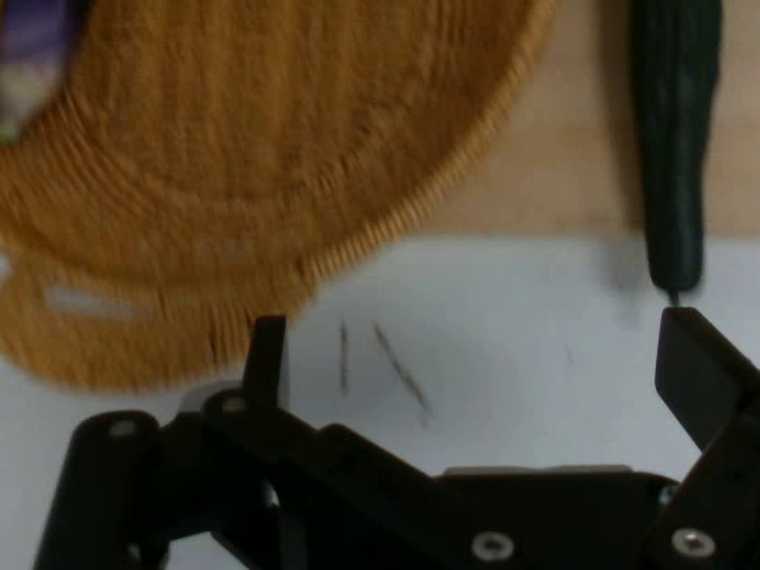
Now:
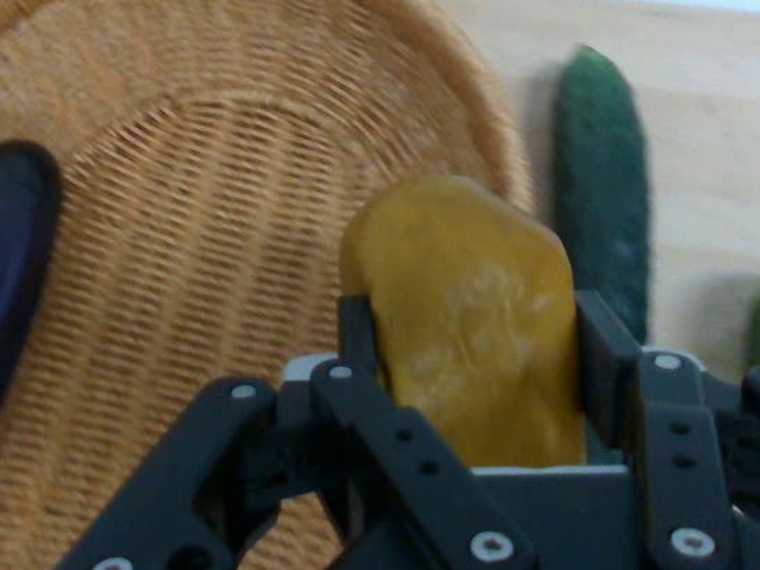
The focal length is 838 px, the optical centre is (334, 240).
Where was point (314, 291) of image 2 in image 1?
out of view
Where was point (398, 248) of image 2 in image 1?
out of view
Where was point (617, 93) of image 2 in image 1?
out of view
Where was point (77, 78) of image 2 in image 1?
out of view
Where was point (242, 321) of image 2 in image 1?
out of view
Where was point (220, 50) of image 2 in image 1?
out of view
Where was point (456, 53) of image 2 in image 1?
out of view
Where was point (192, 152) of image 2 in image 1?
out of view
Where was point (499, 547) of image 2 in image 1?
on the gripper
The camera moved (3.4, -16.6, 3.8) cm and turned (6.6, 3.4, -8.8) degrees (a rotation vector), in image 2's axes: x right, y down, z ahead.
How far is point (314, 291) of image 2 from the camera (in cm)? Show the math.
Same point in image 1: out of view, so can't triangulate
Depth by eye ≈ 35.9 cm
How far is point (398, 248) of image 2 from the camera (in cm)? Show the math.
Same point in image 1: out of view, so can't triangulate
Depth by eye ≈ 19.1 cm
